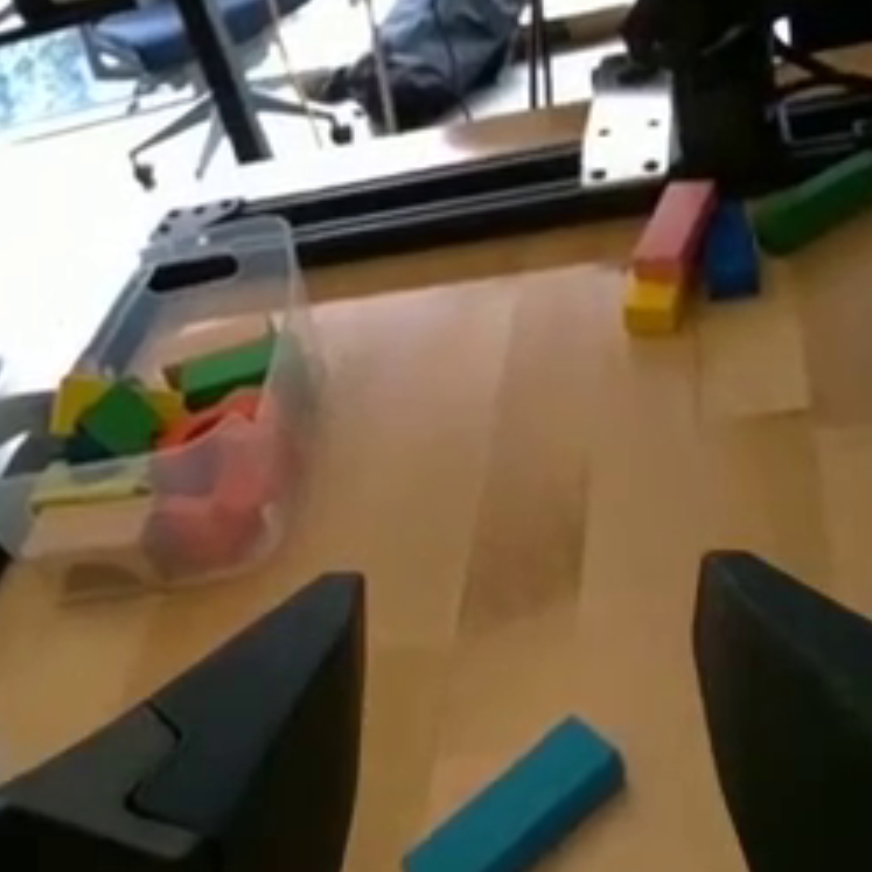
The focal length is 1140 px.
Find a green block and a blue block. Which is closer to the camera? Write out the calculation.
Green block: pixel (845, 190), depth ~ 57.6 cm
Blue block: pixel (534, 803), depth ~ 35.9 cm
Comparison: 35.9 < 57.6
Closer to the camera: blue block
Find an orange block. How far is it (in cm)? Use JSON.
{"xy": [667, 250], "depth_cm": 56.1}
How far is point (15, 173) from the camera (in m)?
3.607
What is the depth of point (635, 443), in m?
0.499
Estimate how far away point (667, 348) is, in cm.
54.7
